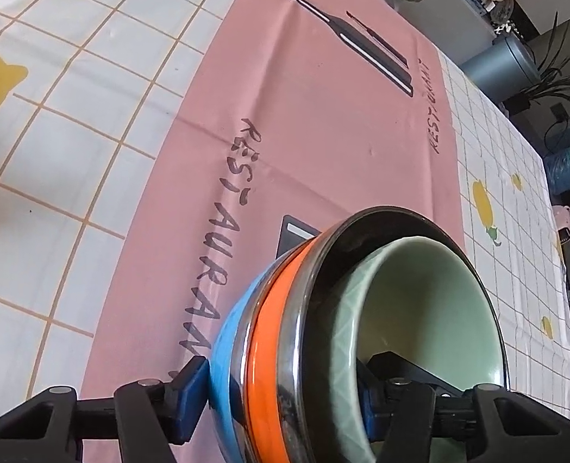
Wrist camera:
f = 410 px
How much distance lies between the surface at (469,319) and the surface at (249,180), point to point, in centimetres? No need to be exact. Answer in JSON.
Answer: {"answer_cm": 14}
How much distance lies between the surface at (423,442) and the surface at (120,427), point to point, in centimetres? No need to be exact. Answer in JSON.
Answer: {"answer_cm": 6}
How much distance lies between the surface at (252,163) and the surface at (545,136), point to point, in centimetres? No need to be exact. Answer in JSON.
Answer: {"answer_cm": 273}
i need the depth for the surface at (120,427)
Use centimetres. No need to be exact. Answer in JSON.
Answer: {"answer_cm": 7}
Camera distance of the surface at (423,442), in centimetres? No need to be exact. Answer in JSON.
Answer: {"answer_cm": 7}
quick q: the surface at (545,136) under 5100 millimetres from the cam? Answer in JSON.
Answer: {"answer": true}
